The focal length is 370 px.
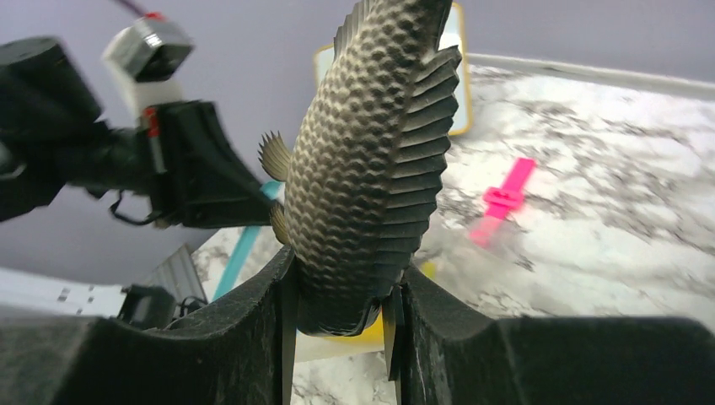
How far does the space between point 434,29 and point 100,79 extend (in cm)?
71.8

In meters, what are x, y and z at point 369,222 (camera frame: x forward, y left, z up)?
(0.099, -0.003, -0.005)

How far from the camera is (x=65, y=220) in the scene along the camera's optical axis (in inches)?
26.23

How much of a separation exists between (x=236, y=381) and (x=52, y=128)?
0.309m

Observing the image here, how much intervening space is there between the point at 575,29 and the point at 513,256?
412 mm

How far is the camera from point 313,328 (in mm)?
129

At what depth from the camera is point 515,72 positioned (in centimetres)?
67.9

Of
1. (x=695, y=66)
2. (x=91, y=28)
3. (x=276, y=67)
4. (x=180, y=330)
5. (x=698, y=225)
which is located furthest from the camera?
(x=276, y=67)

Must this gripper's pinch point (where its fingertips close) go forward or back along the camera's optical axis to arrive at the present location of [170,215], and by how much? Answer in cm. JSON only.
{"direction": "forward", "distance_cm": 14.7}

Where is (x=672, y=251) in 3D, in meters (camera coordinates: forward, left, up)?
(0.373, -0.322, -0.048)

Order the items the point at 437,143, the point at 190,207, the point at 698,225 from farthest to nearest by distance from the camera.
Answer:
1. the point at 698,225
2. the point at 190,207
3. the point at 437,143

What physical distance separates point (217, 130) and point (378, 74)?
0.251 m

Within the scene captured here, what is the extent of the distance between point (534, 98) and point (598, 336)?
26.27 inches

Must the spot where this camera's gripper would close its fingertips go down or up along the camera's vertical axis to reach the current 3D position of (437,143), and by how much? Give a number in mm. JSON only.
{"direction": "up", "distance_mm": 34}

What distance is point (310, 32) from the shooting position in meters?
0.766

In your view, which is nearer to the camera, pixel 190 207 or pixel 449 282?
pixel 190 207

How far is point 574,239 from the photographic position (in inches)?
16.81

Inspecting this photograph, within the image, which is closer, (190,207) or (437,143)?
(437,143)

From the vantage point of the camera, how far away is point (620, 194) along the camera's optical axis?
0.437m

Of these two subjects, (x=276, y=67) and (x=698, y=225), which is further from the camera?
(x=276, y=67)

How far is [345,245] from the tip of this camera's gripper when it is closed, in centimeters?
4.5

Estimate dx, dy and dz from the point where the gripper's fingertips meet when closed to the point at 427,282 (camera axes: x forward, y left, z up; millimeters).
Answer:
(-50, -25, -3)

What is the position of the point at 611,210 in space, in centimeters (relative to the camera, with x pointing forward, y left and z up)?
(42.9, -29.8, -0.7)

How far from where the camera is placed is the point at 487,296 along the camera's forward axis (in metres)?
0.430

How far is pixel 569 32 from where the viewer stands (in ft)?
1.975

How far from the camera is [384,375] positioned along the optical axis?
0.425 m

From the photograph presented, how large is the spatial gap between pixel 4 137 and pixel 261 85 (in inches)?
20.49
